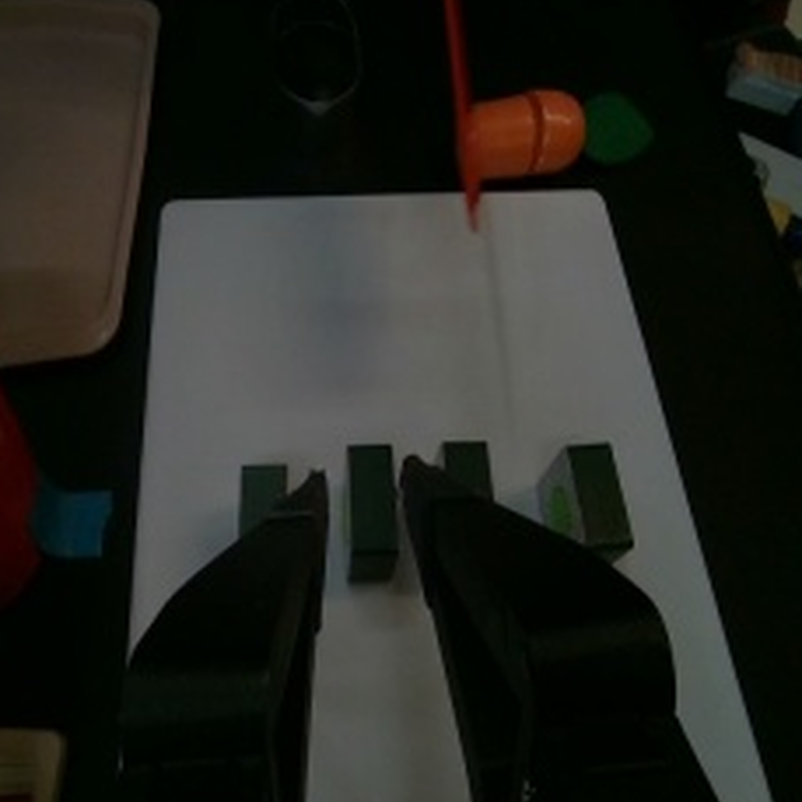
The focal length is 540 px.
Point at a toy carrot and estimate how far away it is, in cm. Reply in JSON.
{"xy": [527, 127], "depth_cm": 29.9}
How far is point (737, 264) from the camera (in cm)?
30.3
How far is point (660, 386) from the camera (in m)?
0.28
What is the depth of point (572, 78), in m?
0.35
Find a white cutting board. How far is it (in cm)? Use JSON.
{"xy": [327, 302], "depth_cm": 28.3}
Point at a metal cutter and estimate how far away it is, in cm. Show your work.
Location: (320, 40)
Edges: (274, 47), (358, 47)
Size in pixels = 358 − 274 = 84 px
True size ≈ 5.4 cm
Distance = focal length × true size / size in pixels = 540 × 5.4 / 84 = 34.7 cm
